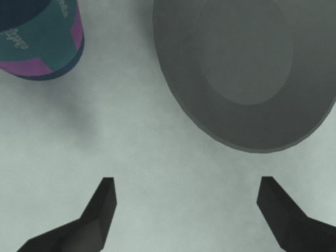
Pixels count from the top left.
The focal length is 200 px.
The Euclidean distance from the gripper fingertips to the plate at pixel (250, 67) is 0.113 m.
